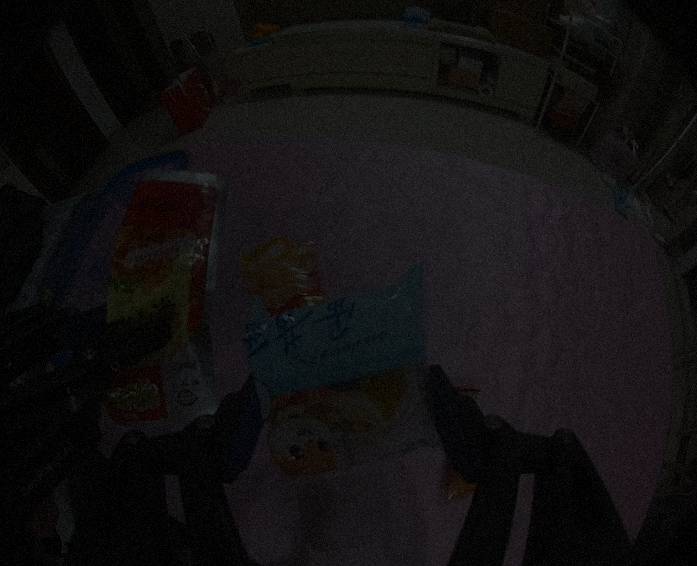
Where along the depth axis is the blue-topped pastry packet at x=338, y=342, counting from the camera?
It's 3.7 in away.

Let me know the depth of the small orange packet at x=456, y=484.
6.5 in from the camera.

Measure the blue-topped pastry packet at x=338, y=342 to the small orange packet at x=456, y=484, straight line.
About 7.3 in apart.

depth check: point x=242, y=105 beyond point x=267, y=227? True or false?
true

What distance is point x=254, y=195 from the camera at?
I'd estimate 13.4 in.

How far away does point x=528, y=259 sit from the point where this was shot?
10.4 in from the camera.

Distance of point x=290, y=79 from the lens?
That's 47.1 in.

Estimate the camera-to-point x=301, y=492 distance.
Around 7.3 in.

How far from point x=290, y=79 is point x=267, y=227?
I get 56.0 in.

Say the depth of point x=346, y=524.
Close to 6.6 in.

